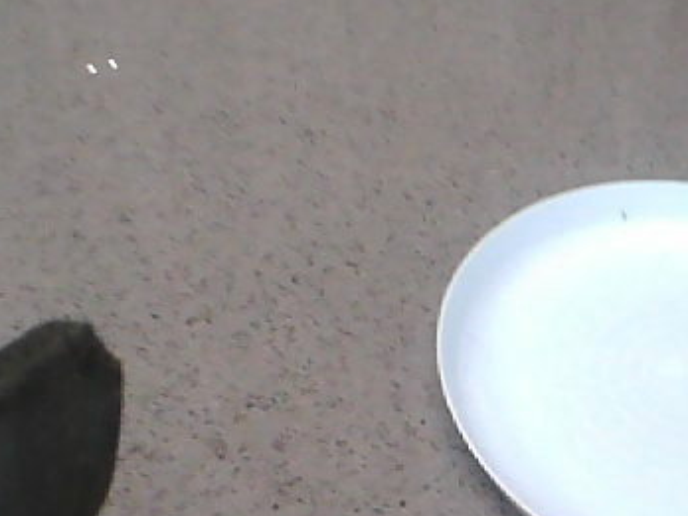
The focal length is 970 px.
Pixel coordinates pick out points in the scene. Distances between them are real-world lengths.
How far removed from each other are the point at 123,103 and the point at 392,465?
260mm

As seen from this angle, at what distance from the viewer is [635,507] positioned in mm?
315

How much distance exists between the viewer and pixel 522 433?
0.34 meters

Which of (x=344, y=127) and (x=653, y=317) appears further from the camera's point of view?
(x=344, y=127)

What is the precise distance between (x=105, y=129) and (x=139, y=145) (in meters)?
0.02

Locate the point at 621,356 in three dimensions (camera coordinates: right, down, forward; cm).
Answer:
(10.5, 3.7, 36.2)

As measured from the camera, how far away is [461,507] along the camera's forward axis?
321 millimetres

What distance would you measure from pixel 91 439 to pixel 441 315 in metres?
0.26

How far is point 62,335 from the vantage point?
9.7 cm

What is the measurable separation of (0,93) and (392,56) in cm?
20.4

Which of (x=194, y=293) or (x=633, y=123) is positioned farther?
(x=633, y=123)

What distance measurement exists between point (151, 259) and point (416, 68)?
0.19 metres

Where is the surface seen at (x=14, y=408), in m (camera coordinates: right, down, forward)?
(-0.028, 0.013, 0.088)

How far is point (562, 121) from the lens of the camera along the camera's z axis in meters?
0.47

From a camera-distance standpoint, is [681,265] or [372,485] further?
[681,265]

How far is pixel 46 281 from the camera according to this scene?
0.41 m

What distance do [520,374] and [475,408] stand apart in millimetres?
29

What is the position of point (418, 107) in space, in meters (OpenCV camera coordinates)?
(0.038, -0.077, 0.489)

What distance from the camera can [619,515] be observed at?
12.33 inches

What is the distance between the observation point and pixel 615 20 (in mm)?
544

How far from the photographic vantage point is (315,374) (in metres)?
0.36

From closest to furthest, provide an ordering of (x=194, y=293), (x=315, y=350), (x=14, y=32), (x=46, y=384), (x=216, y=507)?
(x=46, y=384) < (x=216, y=507) < (x=315, y=350) < (x=194, y=293) < (x=14, y=32)

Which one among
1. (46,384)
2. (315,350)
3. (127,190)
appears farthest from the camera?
(127,190)
